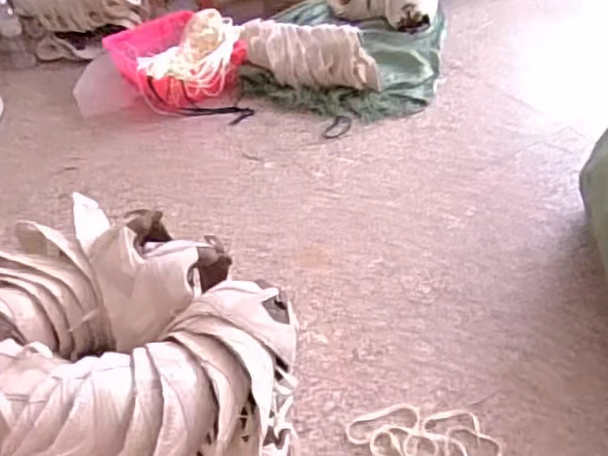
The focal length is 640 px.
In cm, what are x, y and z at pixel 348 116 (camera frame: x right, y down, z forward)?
(11.5, -28.8, 164.3)

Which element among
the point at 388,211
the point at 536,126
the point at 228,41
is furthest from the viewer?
the point at 228,41

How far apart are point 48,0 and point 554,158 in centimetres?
147.1

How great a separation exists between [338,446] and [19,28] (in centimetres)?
158.3

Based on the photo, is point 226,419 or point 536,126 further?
point 536,126

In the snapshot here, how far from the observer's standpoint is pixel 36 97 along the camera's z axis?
5.796ft

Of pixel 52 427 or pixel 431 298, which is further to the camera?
pixel 431 298

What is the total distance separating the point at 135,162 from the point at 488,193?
2.689 feet

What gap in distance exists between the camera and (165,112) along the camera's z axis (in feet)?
5.467

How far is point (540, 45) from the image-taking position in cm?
189.7

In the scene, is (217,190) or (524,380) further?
(217,190)

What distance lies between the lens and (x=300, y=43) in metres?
1.709

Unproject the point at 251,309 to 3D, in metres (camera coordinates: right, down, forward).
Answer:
(-0.058, 0.090, 0.705)

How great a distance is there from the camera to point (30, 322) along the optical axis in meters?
0.724

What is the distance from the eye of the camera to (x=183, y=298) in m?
0.742

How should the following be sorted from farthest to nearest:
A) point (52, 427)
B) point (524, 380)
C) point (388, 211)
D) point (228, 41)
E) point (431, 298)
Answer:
point (228, 41) > point (388, 211) > point (431, 298) > point (524, 380) > point (52, 427)

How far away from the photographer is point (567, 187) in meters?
1.370

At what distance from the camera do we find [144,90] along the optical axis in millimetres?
1653

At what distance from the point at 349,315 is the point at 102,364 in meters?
0.563

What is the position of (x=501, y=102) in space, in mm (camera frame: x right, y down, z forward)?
(506, -323, 1639)

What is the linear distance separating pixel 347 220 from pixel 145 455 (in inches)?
31.68

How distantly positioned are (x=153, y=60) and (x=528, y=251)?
107.2cm

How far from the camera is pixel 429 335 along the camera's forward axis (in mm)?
1113
